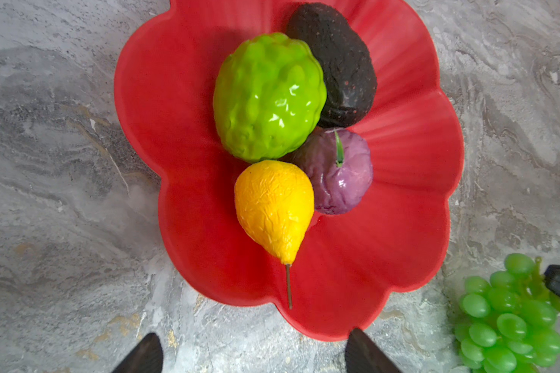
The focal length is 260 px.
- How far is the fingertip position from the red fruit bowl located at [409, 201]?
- Something like 0.183 m.
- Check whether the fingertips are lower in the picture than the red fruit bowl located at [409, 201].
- Yes.
